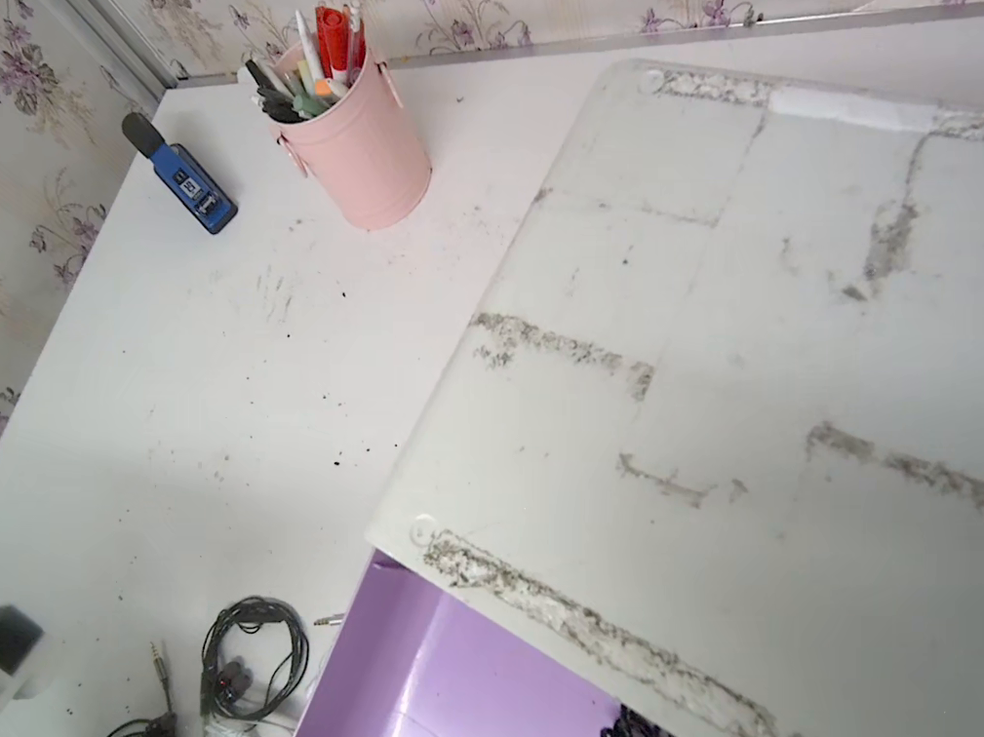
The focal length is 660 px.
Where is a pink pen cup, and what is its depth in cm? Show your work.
Position in the image: (360, 149)
Endpoints: (334, 105), (411, 210)
Apparent size = sqrt((411 - 334)**2 + (210 - 105)**2) = 130 px
True size ~ 10.4 cm
Depth = focal length * true size / apparent size = 660 * 10.4 / 130 = 52.8 cm
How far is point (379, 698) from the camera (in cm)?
26.3
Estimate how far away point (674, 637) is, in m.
0.17
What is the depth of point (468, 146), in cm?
58.1
